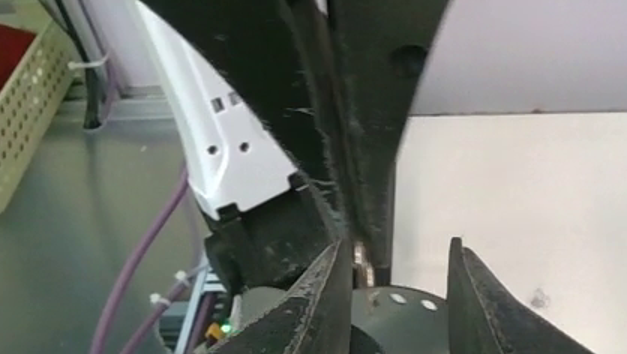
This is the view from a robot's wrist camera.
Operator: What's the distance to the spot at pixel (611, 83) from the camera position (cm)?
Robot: Around 69 centimeters
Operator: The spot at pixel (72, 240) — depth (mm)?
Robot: Around 622 millimeters
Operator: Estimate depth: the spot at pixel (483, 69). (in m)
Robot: Around 0.71 meters
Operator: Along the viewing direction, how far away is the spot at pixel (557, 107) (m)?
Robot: Around 0.72 meters
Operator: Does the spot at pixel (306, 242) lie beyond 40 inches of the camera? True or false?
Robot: False
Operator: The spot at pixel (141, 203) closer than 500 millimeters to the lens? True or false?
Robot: False
